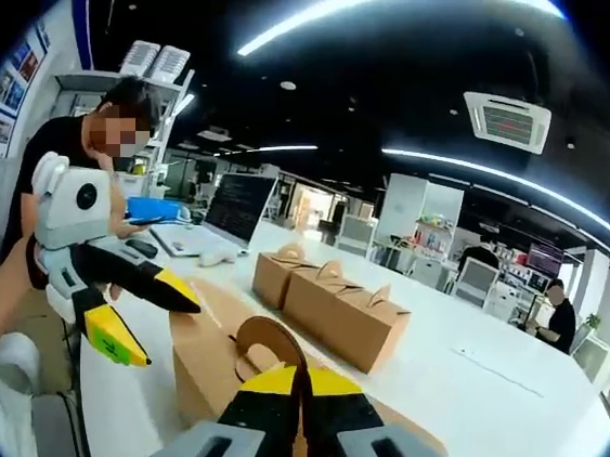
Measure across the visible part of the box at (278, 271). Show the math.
True size ~ 13.0 cm
Edges: (258, 295), (300, 247)
Size in pixels = sqrt((300 - 258)**2 + (295 - 247)**2) = 64 px
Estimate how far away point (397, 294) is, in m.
0.726
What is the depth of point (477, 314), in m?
0.710
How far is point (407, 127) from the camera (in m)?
2.741
